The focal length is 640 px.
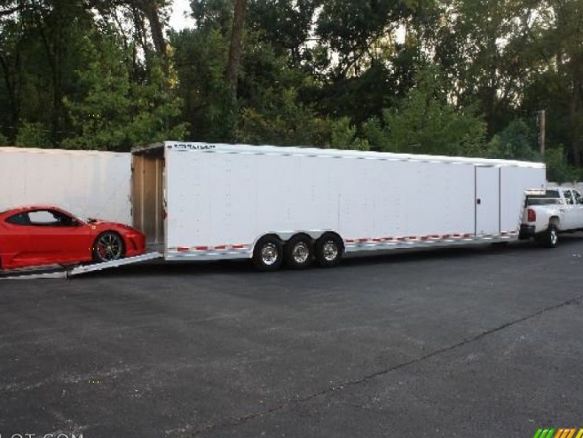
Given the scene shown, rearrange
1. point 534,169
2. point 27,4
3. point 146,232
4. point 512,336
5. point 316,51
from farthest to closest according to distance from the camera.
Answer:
point 316,51 > point 27,4 > point 534,169 > point 146,232 > point 512,336

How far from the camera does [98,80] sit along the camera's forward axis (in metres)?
22.2

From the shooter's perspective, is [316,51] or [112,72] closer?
[112,72]

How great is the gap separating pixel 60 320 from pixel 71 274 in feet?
14.8

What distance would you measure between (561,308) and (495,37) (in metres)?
39.2

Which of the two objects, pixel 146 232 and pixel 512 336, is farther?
pixel 146 232

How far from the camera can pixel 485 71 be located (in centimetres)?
4669

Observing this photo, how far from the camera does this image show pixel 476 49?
46.9m

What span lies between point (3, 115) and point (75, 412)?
126ft

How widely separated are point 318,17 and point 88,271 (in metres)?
34.1

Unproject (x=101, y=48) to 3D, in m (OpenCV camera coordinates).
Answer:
(-7.31, -6.56, 24.26)

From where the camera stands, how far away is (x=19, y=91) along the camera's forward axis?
36729mm

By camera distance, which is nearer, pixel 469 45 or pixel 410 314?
pixel 410 314

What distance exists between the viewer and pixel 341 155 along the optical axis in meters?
15.3

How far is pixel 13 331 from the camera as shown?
25.5 feet

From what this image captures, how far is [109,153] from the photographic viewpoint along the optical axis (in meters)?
17.2

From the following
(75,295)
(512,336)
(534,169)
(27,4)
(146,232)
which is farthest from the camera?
(27,4)

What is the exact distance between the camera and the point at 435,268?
15.2 meters

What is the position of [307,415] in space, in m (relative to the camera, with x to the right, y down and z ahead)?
(0.12, 1.53, 5.06)

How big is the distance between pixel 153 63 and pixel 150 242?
10467 millimetres

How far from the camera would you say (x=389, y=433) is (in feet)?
15.5

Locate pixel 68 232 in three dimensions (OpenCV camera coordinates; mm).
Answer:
(-4687, 281, 13328)

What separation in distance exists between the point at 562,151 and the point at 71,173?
28.7 metres
